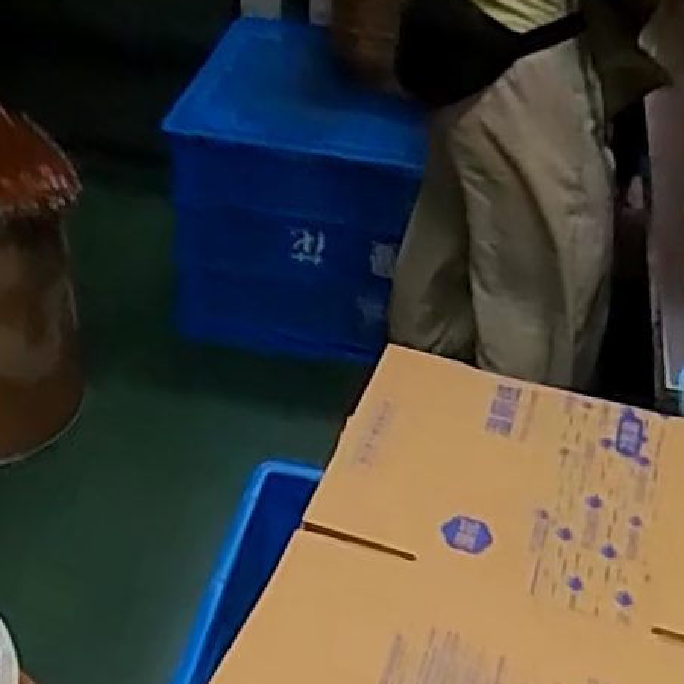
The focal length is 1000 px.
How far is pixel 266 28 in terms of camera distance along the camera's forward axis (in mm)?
2289

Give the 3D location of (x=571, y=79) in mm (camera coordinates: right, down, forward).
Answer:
(294, -336, 1343)

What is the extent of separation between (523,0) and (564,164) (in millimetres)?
220

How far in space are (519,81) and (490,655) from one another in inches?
42.81

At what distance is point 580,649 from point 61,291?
1.457 metres

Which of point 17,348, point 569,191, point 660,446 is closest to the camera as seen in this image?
point 660,446

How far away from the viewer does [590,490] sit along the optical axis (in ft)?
1.608

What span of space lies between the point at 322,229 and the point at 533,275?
0.555 meters

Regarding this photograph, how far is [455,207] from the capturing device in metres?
1.569

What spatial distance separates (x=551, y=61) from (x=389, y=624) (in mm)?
1062

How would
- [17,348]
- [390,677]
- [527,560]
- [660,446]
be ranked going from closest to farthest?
[390,677], [527,560], [660,446], [17,348]

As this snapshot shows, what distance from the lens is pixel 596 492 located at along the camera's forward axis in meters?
0.487

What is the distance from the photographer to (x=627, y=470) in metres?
0.500

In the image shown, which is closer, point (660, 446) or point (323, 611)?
point (323, 611)

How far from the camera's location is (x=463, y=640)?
0.408m

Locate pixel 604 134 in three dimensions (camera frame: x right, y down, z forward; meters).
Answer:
(0.363, -0.286, 1.442)

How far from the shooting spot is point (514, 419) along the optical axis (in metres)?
0.525

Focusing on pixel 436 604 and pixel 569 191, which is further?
pixel 569 191

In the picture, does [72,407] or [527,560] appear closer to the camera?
[527,560]

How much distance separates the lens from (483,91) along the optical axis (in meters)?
1.396

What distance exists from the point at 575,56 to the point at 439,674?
3.596ft

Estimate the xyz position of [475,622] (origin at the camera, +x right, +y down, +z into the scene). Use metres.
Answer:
(0.056, 0.118, 0.416)

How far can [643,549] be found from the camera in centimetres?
46.0
